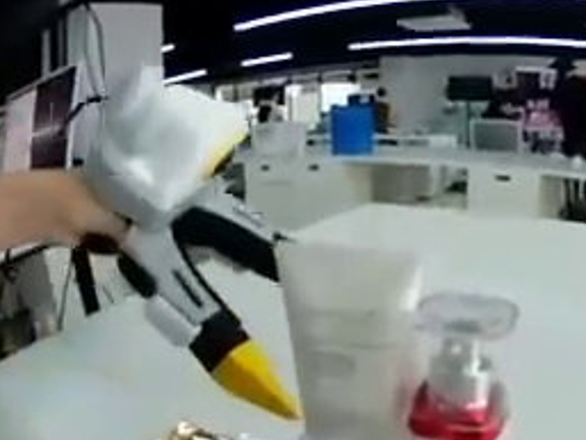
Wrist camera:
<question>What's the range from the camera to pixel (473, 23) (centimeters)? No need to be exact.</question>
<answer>About 496 centimeters</answer>
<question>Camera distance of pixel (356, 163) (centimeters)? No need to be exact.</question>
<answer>About 300 centimeters</answer>
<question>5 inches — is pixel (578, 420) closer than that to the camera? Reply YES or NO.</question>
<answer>NO</answer>
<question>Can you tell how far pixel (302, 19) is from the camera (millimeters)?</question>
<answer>About 5260 millimeters</answer>
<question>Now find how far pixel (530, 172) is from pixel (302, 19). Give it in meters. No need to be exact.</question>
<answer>About 3.86 meters</answer>
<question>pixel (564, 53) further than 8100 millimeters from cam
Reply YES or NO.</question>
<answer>NO</answer>
